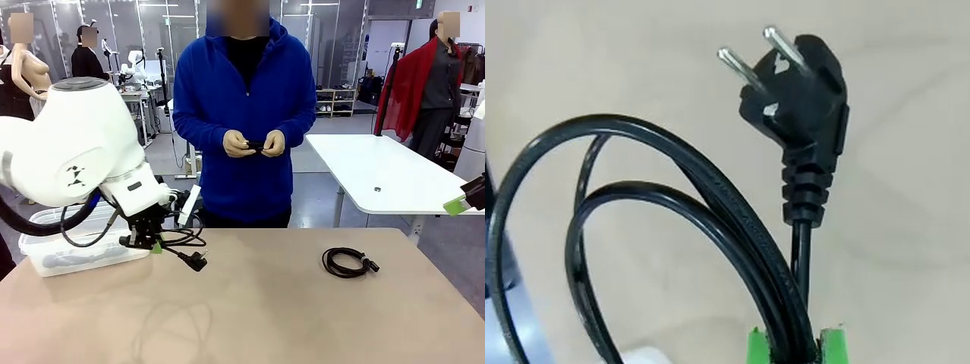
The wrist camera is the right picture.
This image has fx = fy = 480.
> What's the distance between the two-pin plug located at (800,111) and point (903,68)? Report lengths in centimetres.
Close to 17.1 cm.
> Compute the depth of the two-pin plug located at (800,111) in camera coordinates. Report lengths in centimetres.
The two-pin plug located at (800,111) sits about 14.5 cm away.
> In the actual world, point (586,80) is how far from point (611,44)? Report lengths in centimetres.
Roughly 4.0 cm in a straight line.
> depth from camera for point (777,284)
Report lengths in centimetres.
I'd say 12.9 cm.
> Distance from camera to point (949,39): does it exceed 20 cm? (Y/N)
Y
